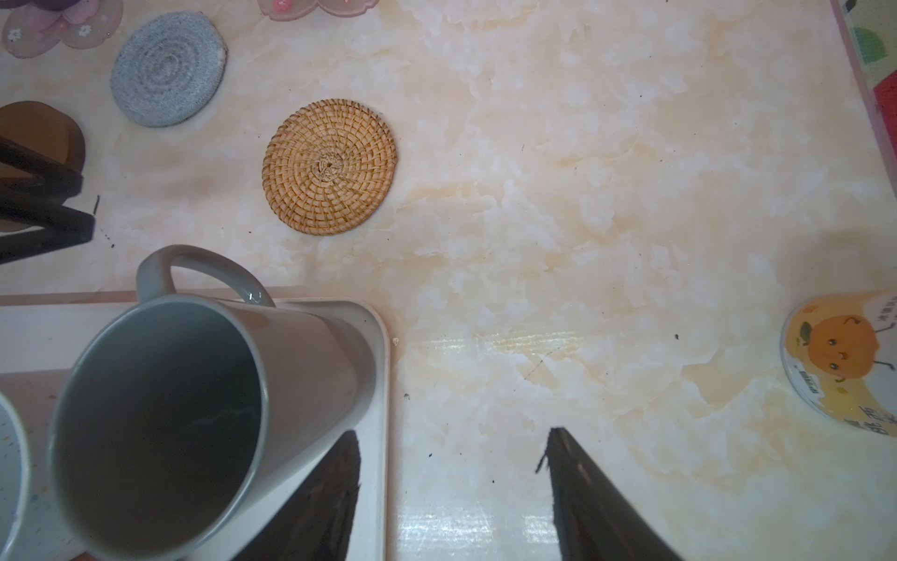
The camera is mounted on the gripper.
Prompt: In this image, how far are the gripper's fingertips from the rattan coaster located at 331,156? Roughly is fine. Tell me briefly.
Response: About 22 centimetres straight-line.

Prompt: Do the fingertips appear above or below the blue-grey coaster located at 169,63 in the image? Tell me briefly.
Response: The fingertips appear below the blue-grey coaster located at 169,63 in the image.

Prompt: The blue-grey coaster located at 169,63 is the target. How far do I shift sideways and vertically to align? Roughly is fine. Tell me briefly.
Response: The move is 25 centimetres left and 11 centimetres up.

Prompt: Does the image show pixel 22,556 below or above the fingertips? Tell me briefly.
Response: Pixel 22,556 appears below the fingertips in the image.

